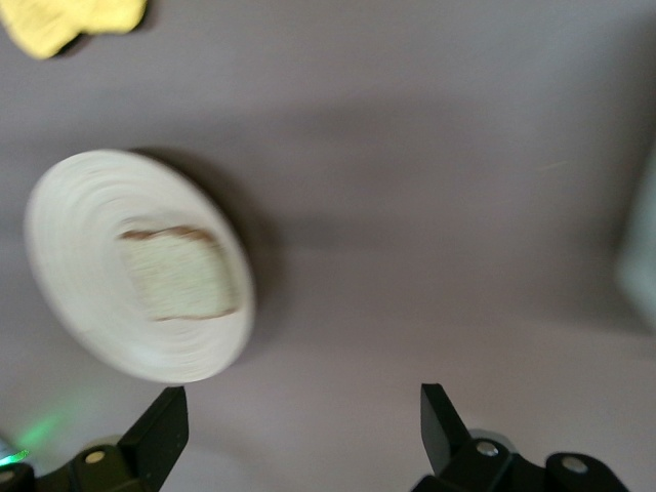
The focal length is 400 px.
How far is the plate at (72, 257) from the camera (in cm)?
45.3
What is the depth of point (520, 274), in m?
0.384
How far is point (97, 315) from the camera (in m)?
0.527
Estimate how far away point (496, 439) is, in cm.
46.7
